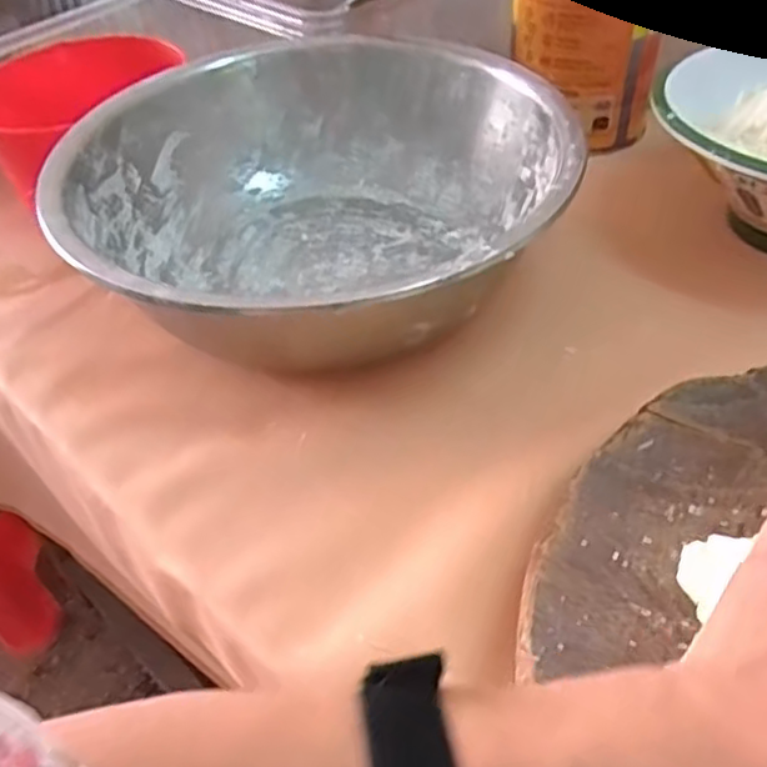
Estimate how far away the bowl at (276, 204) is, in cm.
53.4
